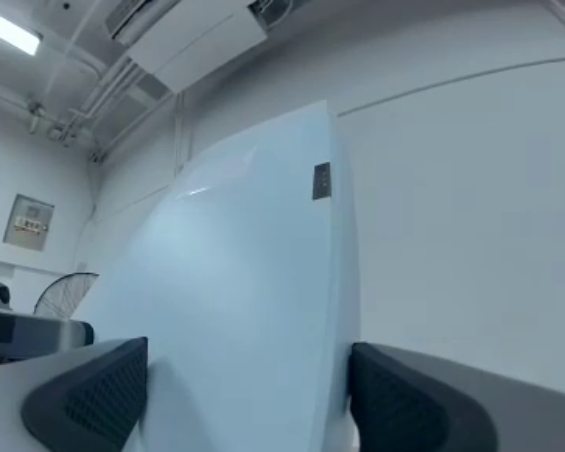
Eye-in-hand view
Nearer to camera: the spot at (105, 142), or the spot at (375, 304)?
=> spot at (375, 304)
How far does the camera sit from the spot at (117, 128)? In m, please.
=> 2.4
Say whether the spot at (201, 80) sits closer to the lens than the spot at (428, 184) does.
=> Nope.
